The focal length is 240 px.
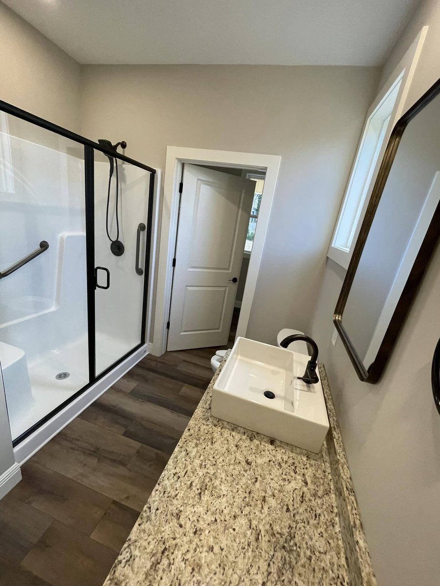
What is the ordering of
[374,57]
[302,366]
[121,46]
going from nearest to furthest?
[302,366], [374,57], [121,46]

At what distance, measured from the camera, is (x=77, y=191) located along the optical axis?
86.5 inches

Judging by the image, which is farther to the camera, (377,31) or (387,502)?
(377,31)

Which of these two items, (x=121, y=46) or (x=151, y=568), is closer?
(x=151, y=568)

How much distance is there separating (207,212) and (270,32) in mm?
1275

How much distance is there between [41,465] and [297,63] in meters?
3.14

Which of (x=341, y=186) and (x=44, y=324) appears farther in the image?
(x=44, y=324)

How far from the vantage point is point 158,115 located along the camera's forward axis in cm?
203

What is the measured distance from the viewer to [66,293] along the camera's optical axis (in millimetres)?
2332

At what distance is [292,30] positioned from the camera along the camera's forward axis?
55.5 inches

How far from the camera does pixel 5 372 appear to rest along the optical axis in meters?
1.44

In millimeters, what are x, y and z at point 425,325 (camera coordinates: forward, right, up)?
(568, 493, -79)

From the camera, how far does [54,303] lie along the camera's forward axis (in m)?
2.26

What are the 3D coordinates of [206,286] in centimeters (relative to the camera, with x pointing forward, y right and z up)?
(260, -15, 7)

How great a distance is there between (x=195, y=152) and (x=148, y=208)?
66cm

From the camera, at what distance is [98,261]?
7.60 feet

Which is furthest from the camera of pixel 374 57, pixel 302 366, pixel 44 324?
pixel 44 324

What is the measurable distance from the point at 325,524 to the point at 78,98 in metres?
3.30

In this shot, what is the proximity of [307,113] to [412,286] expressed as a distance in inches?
68.5

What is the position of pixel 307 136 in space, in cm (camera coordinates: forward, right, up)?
(177, 66, 118)

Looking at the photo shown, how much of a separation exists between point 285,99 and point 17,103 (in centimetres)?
206

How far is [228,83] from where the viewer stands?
1.84 metres

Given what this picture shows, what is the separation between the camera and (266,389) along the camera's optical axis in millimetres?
1118
